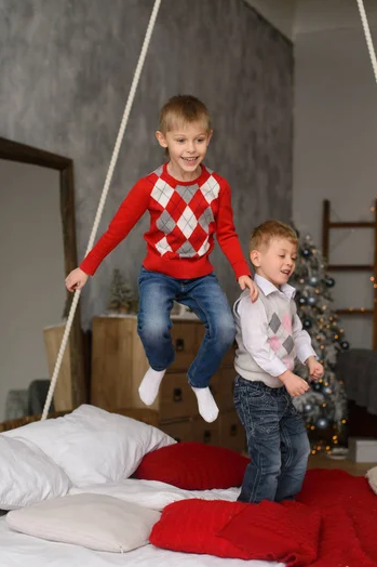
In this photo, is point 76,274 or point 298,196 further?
point 298,196

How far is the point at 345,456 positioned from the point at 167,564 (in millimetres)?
4684

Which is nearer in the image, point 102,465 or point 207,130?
point 207,130

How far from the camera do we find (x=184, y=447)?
3.69 meters

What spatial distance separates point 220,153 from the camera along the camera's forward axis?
710 centimetres

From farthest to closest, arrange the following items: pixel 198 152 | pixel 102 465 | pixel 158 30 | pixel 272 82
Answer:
pixel 272 82 → pixel 158 30 → pixel 102 465 → pixel 198 152

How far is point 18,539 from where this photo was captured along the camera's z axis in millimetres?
2655

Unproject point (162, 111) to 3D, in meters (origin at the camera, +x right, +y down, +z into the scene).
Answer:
(-0.08, -0.56, 2.74)

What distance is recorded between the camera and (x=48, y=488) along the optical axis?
3.04 m

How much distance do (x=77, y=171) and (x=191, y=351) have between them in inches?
54.0

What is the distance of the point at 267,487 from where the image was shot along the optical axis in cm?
306

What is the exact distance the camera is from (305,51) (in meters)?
8.74

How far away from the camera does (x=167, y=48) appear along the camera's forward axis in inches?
247

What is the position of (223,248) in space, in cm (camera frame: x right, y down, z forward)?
(12, -12, 297)

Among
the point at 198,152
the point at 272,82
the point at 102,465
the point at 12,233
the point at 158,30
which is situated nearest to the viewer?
the point at 198,152

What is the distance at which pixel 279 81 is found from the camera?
840 cm

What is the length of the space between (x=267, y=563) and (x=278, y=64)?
6714mm

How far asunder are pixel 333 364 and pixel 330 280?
705mm

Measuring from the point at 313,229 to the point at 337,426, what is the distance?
2393 mm

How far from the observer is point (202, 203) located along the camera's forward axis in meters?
2.85

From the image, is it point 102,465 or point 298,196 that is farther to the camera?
point 298,196

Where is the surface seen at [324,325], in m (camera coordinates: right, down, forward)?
(1.14, 0.35, 7.04)

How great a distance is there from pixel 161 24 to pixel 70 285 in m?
3.78
